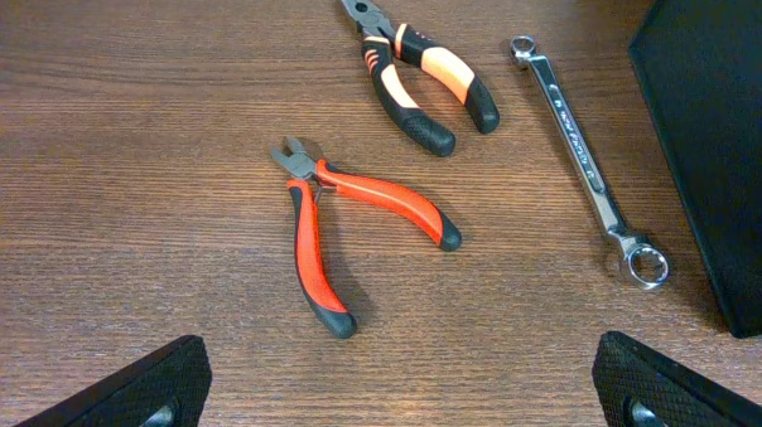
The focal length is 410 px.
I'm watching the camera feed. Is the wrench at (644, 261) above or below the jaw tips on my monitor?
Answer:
above
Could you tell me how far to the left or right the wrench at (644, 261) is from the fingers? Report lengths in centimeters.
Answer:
11.4 cm right
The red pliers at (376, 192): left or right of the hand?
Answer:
left
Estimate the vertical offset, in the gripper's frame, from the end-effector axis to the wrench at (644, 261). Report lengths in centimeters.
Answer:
3.4 cm down
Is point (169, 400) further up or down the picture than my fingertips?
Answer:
down
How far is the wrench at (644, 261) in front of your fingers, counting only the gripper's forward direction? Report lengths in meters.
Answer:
0.092 m
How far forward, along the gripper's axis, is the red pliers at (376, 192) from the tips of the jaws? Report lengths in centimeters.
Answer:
11.3 cm
